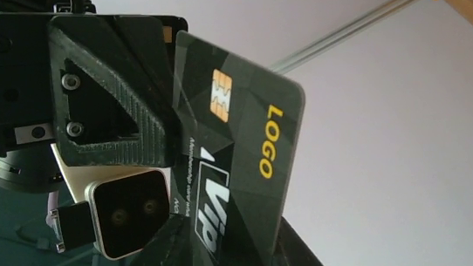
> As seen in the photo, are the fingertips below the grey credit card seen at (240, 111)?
yes
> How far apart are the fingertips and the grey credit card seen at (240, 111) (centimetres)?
4.1
